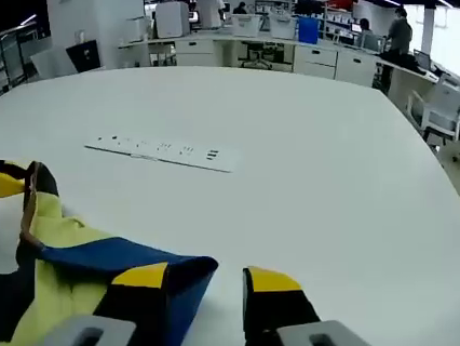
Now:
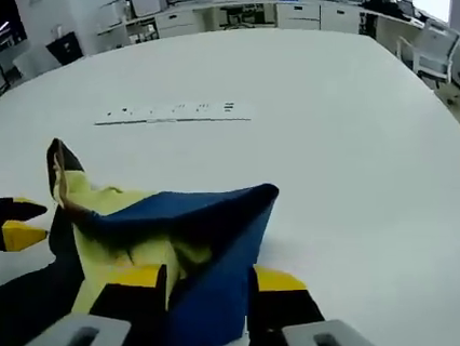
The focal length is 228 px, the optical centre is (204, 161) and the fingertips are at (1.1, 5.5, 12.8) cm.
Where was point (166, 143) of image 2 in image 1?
[143, 181]
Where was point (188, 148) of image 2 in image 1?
[161, 192]
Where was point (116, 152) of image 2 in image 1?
[95, 180]
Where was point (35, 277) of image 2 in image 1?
out of view
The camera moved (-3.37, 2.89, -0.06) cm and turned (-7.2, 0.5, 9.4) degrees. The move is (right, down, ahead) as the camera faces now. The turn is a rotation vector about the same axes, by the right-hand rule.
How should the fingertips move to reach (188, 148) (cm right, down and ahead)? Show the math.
In image 1: (161, 192)
Lens distortion: small
Without the rotation = (161, 192) rotated by (7.2, -0.5, -9.4) degrees = (163, 170)
Parallax in x = 163 - 188 = -25 px
Pixels from centre = 163 - 204 = -41 px
Depth = (focal length * move right - pixels from centre * move ahead) / parallax = (228 * (-3.37) - (-41) * (-0.06)) / (-25) = (-768.36 - 2.46) / (-25) = -770.82 / (-25) = 30.8 cm
Right of the camera = (x - centre x) * depth / focal length = (188 - 204) * 30.8 / 228 = -2.2 cm
Down from the camera = (y - centre y) * depth / focal length = (148 - 161) * 30.8 / 228 = -1.8 cm
Offset = (right, down, depth) - fingertips = (-2.2, -1.8, 30.8) - (1.1, 5.5, 12.8) = (-3.3, -7.3, 18.0) cm
If I closed now, would that point be between the fingertips? no
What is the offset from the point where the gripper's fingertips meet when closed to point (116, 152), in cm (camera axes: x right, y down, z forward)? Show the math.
In image 1: (95, 180)
Lens distortion: too large to triangulate
Estimated depth: about 32.2 cm
Right of the camera: about -13.2 cm
Down from the camera: about -1.2 cm
Offset = (right, down, depth) - fingertips = (-13.2, -1.2, 32.2) - (1.1, 5.5, 12.8) = (-14.3, -6.7, 19.4) cm
If I closed now, would that point be between the fingertips? no
